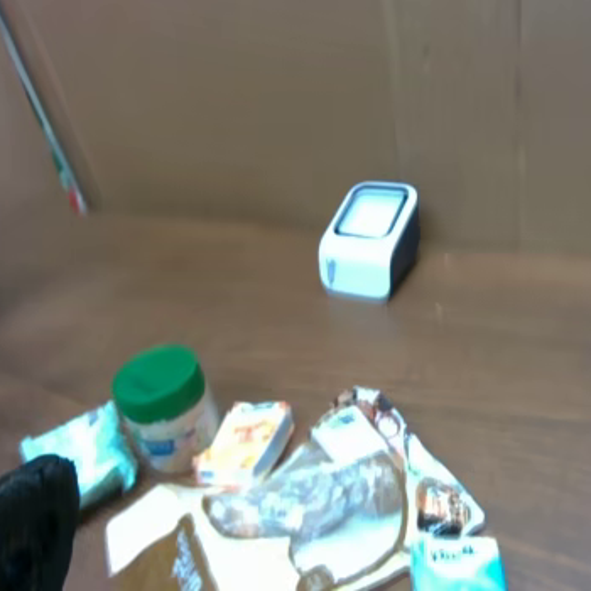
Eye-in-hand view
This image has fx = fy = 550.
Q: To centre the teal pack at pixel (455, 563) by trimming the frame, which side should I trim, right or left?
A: left
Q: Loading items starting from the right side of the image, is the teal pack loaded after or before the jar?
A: before
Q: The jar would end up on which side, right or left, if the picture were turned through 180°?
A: right
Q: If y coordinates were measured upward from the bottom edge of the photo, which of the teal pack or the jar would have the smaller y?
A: the teal pack
